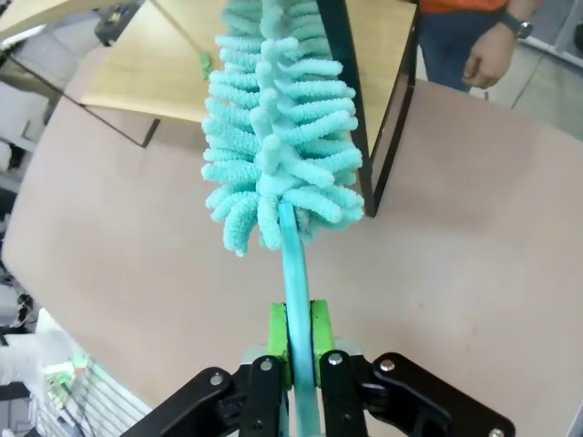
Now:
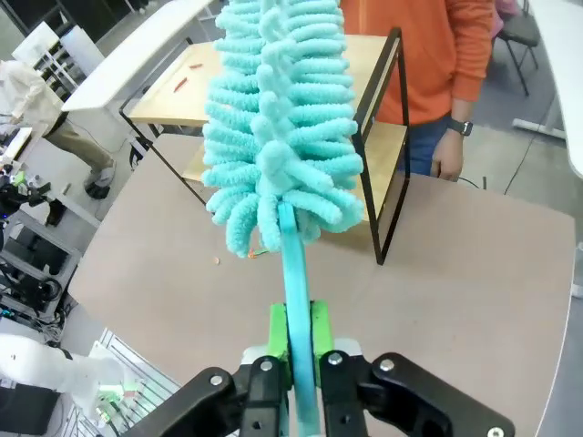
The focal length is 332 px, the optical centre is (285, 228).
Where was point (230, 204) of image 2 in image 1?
moved
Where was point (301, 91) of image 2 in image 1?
moved
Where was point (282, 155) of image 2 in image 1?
moved
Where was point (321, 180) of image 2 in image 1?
moved
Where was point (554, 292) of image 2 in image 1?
out of view
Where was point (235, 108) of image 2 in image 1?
moved
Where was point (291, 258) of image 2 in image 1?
moved
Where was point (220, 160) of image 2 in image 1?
moved
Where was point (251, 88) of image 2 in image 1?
moved
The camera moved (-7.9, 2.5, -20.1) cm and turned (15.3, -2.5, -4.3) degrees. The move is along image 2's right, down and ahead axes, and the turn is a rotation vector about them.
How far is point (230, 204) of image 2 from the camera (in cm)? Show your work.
In image 1: it moved, so can't triangulate
Estimated depth ≈ 13.4 cm
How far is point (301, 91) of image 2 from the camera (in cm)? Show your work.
In image 1: it moved, so can't triangulate
Estimated depth ≈ 12.5 cm
